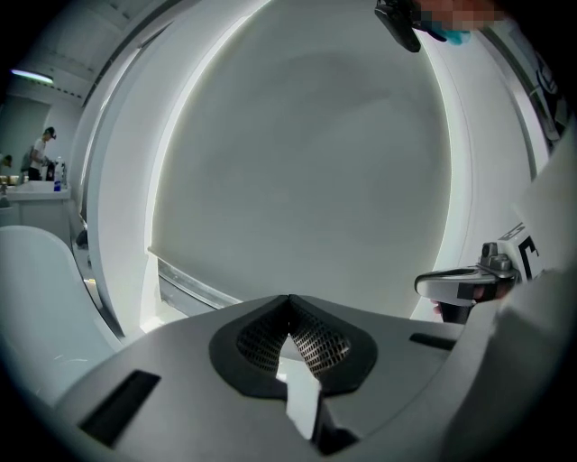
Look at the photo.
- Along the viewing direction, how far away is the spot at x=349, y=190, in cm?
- about 25.4cm
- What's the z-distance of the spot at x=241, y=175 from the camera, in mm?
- about 284mm
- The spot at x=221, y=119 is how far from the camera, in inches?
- about 10.8in
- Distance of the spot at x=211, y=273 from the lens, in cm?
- about 33.4cm
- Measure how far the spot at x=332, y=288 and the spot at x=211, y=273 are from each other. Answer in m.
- about 0.313m
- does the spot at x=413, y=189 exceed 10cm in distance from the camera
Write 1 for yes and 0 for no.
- 1
